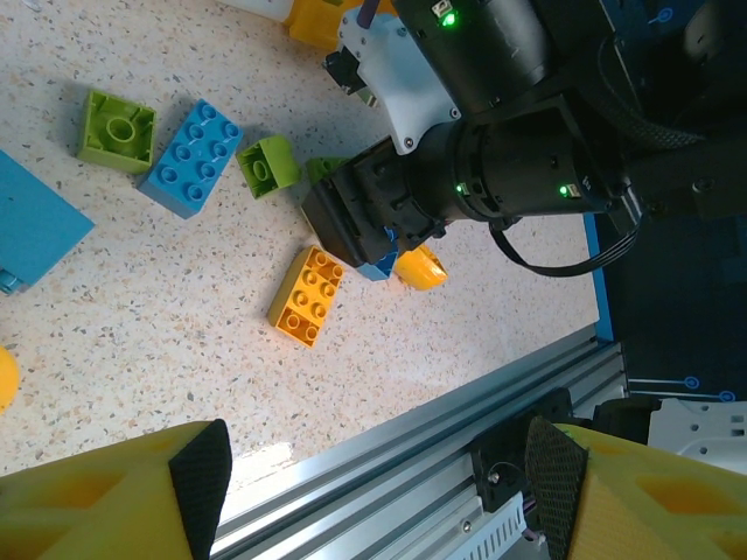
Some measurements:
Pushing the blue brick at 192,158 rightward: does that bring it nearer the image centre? yes
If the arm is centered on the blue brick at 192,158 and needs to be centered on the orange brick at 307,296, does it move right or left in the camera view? right
